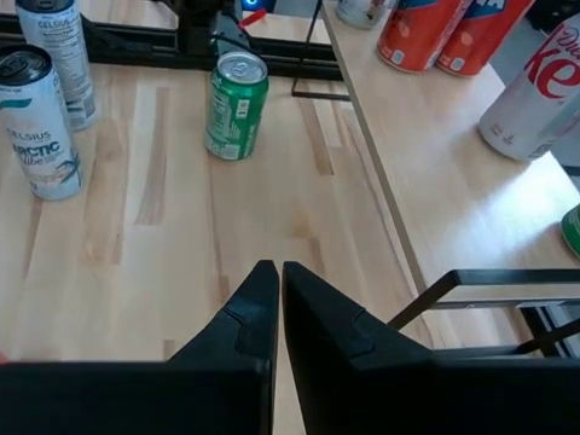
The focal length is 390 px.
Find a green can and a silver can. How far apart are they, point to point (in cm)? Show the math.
Green can: at (241, 74), depth ≈ 41.5 cm
Silver can: at (61, 23), depth ≈ 37.7 cm
Offset across the image ≈ 17.8 cm
Depth offset = 41.5 - 37.7 = 3.8 cm
Straight-line distance = √(offset across the image² + depth offset²) = √(17.8² + 3.8²) = 18.2 cm
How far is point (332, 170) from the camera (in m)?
0.53
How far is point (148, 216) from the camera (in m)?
0.44
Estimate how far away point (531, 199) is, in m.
0.34
